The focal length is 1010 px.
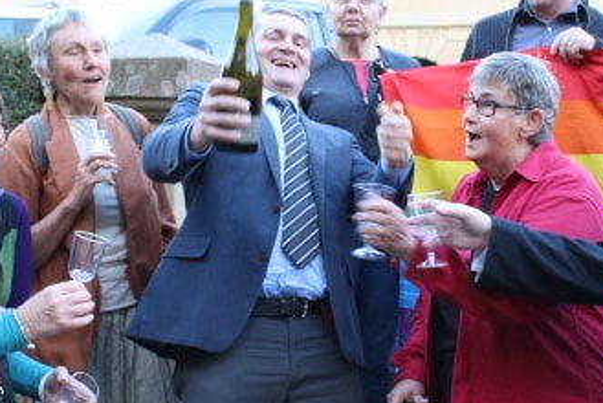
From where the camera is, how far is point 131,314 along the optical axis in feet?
12.0

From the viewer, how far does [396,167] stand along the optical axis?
127 inches

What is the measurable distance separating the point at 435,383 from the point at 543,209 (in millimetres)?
742

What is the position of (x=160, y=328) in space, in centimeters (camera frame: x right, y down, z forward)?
(-44, 39, 313)

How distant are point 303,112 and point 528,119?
106 cm

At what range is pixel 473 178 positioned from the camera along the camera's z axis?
3.34m

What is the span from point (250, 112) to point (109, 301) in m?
1.00

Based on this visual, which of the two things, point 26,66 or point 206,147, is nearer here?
point 206,147

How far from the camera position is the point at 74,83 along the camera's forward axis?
3.63m

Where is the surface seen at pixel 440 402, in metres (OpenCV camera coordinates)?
(0.45, 0.65, 3.25)

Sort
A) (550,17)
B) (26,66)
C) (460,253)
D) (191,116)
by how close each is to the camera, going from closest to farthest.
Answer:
1. (460,253)
2. (191,116)
3. (550,17)
4. (26,66)

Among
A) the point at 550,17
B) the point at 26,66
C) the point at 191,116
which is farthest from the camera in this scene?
the point at 26,66

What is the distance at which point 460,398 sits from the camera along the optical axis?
297 centimetres

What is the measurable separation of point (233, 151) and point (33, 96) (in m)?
6.11

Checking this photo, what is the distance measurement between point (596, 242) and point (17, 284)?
5.98 ft

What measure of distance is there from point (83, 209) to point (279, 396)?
38.3 inches

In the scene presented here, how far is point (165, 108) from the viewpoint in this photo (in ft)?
14.6

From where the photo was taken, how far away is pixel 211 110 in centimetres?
289

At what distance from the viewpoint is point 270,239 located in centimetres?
319

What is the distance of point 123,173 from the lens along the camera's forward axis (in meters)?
3.59

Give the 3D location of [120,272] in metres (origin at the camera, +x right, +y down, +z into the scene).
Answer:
(-0.65, 0.25, 3.63)

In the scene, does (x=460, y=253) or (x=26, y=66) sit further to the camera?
(x=26, y=66)
